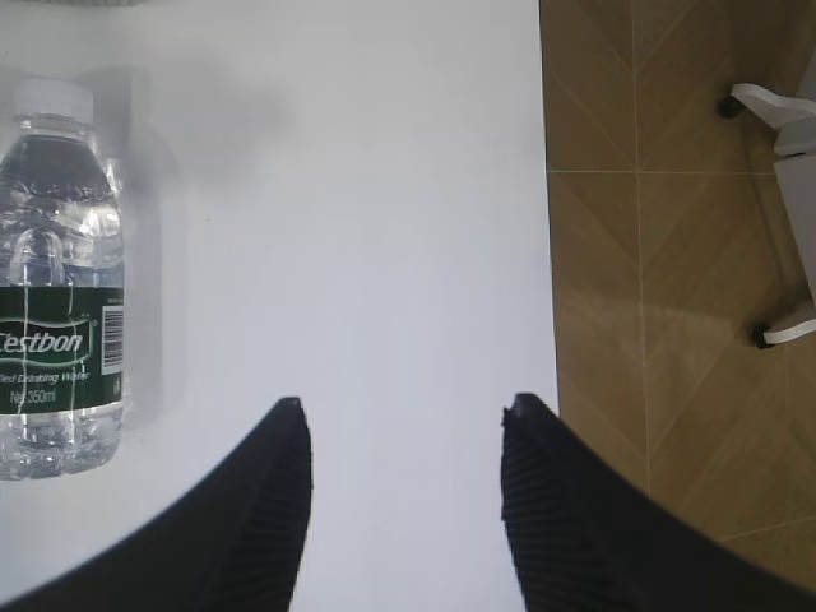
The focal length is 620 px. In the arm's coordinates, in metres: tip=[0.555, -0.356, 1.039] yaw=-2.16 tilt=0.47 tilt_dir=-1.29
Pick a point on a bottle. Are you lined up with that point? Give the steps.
Bottle: pixel (60, 223)
Going straight down, the gripper lands at: (261, 294)
Error right in the picture: about -0.090 m
Error up in the picture: about 0.040 m
Picture right, in the arm's axes = (cos(yaw), sin(yaw)) = (cos(-2.16), sin(-2.16)) = (-0.556, -0.831)
Picture up, in the arm's axes = (-sin(yaw), cos(yaw)) = (0.831, -0.556)
Move = error right * picture right + error up * picture up = -0.090 * (-0.556, -0.831) + 0.040 * (0.831, -0.556) = (0.083, 0.053) m
Goal = tip + move = (0.555, -0.356) + (0.083, 0.053) = (0.638, -0.303) m
Length of the move = sqrt(0.083^2 + 0.053^2) = 0.098 m
Lined up (within 0.02 m)? 0.098 >= 0.02, so no
